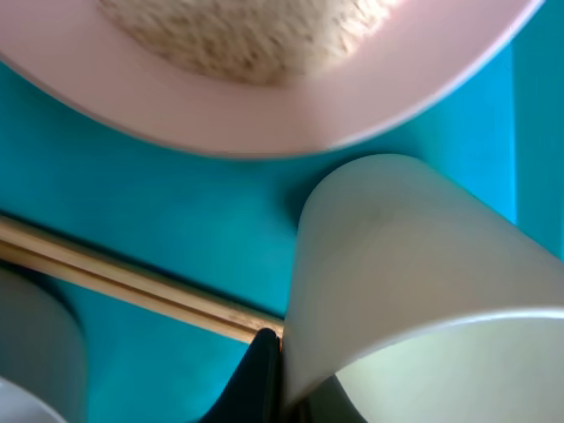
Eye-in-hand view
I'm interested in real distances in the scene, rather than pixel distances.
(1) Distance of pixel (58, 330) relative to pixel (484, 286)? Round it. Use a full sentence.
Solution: A string stretched from pixel (484, 286) to pixel (58, 330) would measure 0.13 m.
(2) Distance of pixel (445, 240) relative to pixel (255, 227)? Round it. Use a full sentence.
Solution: A string stretched from pixel (255, 227) to pixel (445, 240) would measure 0.08 m.
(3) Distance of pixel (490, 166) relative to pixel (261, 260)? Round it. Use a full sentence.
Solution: A string stretched from pixel (261, 260) to pixel (490, 166) would measure 0.10 m.
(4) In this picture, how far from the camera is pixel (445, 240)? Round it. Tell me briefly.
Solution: Looking through the camera, pixel (445, 240) is about 0.08 m away.
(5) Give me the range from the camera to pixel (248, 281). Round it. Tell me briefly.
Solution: The camera sees pixel (248, 281) at a depth of 0.16 m.
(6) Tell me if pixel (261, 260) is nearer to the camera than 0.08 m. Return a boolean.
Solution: False
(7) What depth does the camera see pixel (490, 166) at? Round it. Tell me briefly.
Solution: By my estimate, pixel (490, 166) is 0.14 m from the camera.
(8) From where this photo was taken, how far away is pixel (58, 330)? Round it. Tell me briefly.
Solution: The distance between the lens and pixel (58, 330) is 0.13 m.
